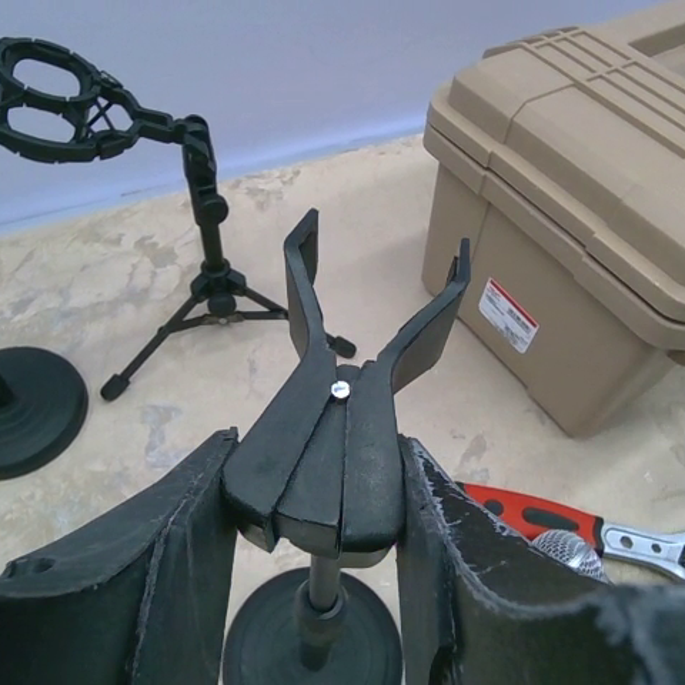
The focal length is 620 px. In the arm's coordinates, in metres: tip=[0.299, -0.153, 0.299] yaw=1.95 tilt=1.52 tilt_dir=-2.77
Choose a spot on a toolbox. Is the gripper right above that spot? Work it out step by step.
Toolbox: at (665, 143)
Spot straight below the gripper: (320, 448)
Gap right in the picture ≈ 0.195 m
Gap up in the picture ≈ 0.241 m
Picture right, in the arm's axes = (cos(yaw), sin(yaw)) = (cos(1.95), sin(1.95)) = (-0.370, 0.929)
Picture up, in the arm's axes = (-sin(yaw), cos(yaw)) = (-0.929, -0.370)
Move = gap right · picture right + gap up · picture up = 0.195 · (-0.370, 0.929) + 0.241 · (-0.929, -0.370) = (-0.296, 0.092) m
Goal = tip + move = (0.299, -0.153) + (-0.296, 0.092) = (0.003, -0.061) m
Distance to move = √((-0.296)² + 0.092²) = 0.310 m
Lined up (within 0.02 m)? 0.310 ≥ 0.02, so no
